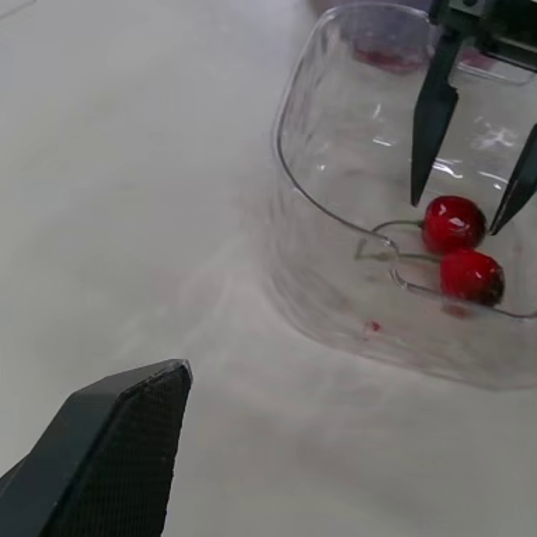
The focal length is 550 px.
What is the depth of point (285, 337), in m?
0.229
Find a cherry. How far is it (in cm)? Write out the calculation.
Location: (454, 225)
Opposite edges: (422, 225), (484, 225)
Span in pixels = 484 − 422 = 62 px
Real span ≈ 2.8 cm
Depth = focal length × real span ÷ span in pixels = 550 × 2.8 ÷ 62 = 24.8 cm
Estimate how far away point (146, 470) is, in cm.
7.8
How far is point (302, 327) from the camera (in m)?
0.233
